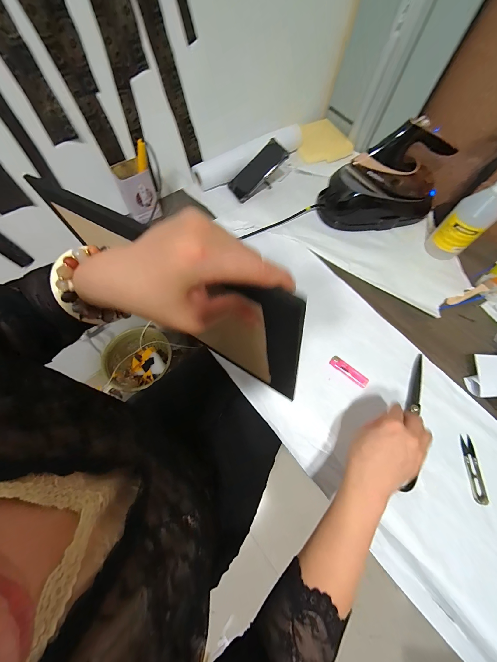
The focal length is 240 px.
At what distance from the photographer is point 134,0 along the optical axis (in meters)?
0.413

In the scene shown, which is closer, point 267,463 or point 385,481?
point 385,481

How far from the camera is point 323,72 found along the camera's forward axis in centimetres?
77.3

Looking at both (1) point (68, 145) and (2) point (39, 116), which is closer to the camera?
(2) point (39, 116)

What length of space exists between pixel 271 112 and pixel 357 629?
175.8cm

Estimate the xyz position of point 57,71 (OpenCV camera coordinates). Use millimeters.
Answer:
(-317, -431, 423)

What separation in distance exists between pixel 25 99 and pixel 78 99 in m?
0.082

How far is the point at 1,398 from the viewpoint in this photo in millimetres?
213

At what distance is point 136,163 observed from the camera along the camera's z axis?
54.2cm

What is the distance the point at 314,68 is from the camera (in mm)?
758

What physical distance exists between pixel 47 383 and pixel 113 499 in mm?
141

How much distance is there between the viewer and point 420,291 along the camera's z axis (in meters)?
0.568

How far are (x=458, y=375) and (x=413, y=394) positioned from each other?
11.6 centimetres

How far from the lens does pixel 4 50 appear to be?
37.8cm

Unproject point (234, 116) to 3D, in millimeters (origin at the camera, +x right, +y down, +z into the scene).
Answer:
(-45, -711, 835)

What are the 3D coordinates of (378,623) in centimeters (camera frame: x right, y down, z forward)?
(42.7, 96.1, 77.1)

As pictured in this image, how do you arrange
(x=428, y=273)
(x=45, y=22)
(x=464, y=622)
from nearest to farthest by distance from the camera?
(x=464, y=622), (x=45, y=22), (x=428, y=273)

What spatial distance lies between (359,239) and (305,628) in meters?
0.712

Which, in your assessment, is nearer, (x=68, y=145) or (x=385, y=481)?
(x=385, y=481)

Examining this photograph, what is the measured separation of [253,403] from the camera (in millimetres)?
474

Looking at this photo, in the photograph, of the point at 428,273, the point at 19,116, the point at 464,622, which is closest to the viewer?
the point at 464,622

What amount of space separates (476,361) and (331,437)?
0.326 metres

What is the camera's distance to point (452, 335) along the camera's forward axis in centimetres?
51.9
